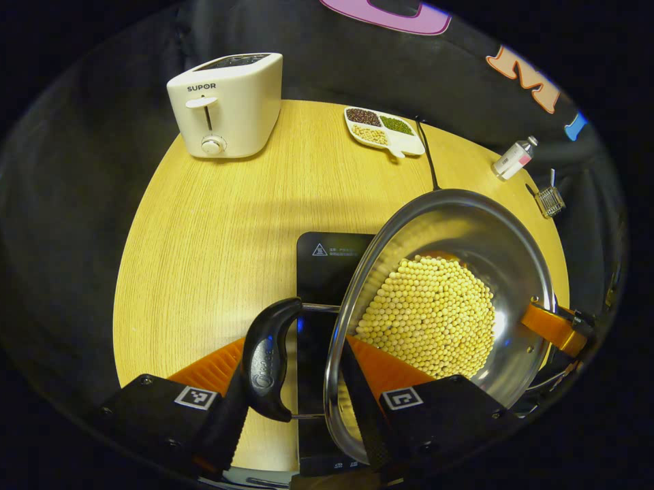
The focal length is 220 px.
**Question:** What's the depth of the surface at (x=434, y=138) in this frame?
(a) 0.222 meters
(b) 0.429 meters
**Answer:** b

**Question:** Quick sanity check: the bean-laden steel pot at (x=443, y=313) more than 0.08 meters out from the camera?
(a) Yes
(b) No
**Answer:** a

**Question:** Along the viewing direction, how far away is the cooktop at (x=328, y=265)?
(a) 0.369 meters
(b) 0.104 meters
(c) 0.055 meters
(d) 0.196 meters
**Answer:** d

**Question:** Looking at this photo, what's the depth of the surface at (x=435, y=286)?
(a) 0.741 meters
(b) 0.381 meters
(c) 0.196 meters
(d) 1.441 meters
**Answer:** c

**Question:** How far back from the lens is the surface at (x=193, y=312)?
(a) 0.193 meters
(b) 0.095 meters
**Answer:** a

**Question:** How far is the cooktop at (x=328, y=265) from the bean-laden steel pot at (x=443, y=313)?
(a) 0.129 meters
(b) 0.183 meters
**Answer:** a

